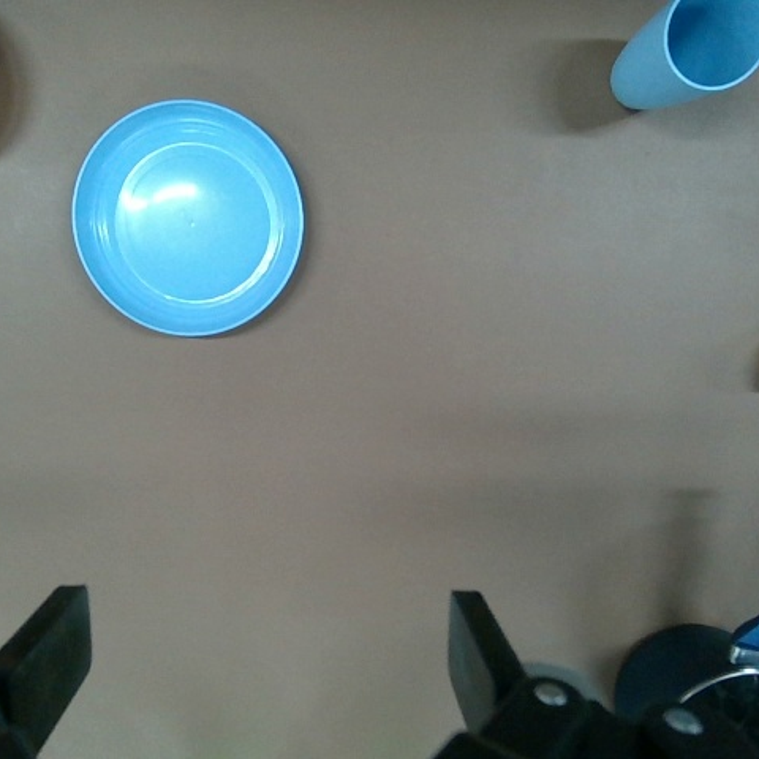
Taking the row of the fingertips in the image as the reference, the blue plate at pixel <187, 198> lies above it.
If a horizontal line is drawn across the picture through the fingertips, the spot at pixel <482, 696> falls below it.
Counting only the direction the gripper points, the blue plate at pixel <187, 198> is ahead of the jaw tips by 40.0 centimetres.
